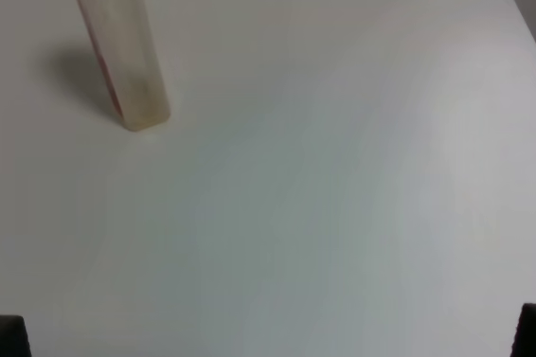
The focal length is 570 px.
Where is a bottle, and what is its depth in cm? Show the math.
Pixel: (116, 16)
Edges: (100, 64), (153, 46)
Size in pixels = √((153 - 100)² + (64 - 46)²) = 56 px
Physical size ≈ 4.4 cm
Distance from the camera = focal length × physical size / size in pixels = 570 × 4.4 / 56 = 44.8 cm
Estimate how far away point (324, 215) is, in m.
0.465
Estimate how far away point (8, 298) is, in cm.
42.4
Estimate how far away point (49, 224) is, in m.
0.465
